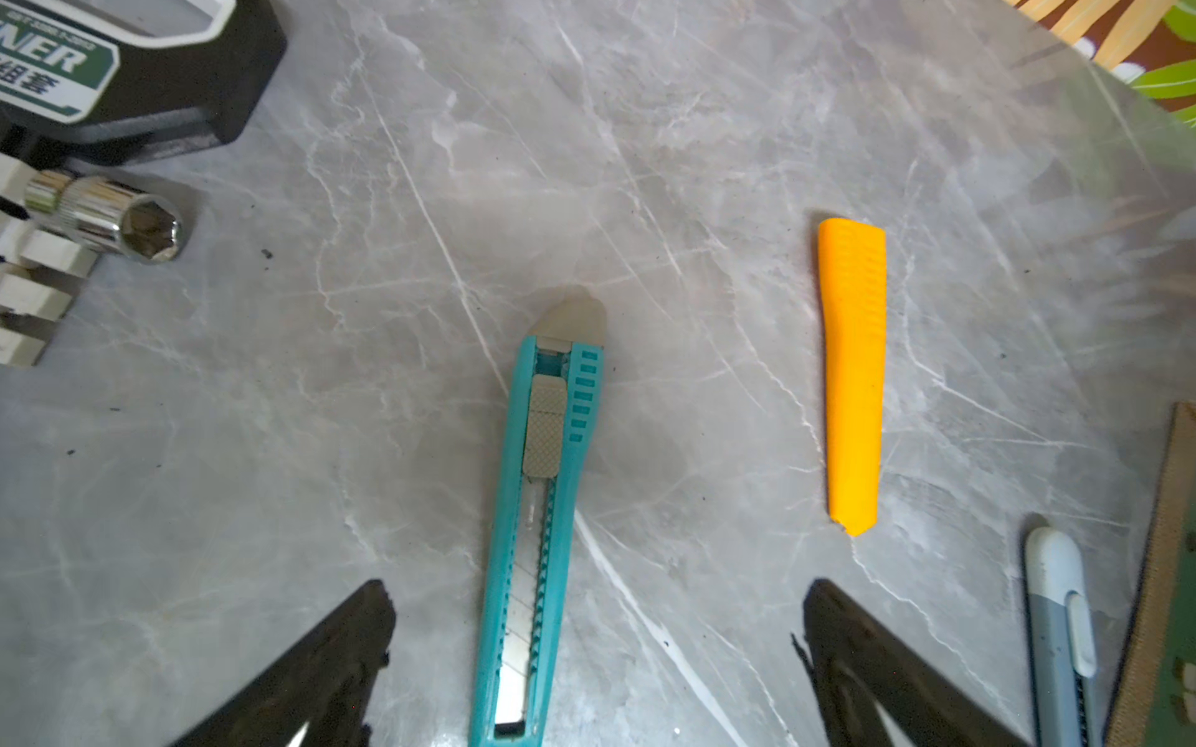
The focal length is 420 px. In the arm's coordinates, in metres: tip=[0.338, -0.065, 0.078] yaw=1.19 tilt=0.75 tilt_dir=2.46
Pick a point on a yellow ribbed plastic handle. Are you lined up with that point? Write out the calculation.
Yellow ribbed plastic handle: at (849, 242)
Spot straight below the gripper: (552, 560)
Error right in the image ≈ 0.142 m
Error up in the image ≈ 0.132 m
Image right, in the arm's axes = (cos(yaw), sin(yaw)) = (cos(1.19), sin(1.19)) = (0.372, 0.928)
Image up, in the arm's axes = (-sin(yaw), cos(yaw)) = (-0.928, 0.372)
Move = error right * image right + error up * image up = 0.142 * (0.372, 0.928) + 0.132 * (-0.928, 0.372) = (-0.070, 0.181) m
New position = tip + move = (0.338, -0.065) + (-0.070, 0.181) = (0.268, 0.116) m
Distance to move = sqrt((-0.070)^2 + 0.181^2) = 0.194 m
Lined up (within 0.02 m)? 0.194 >= 0.02, so no
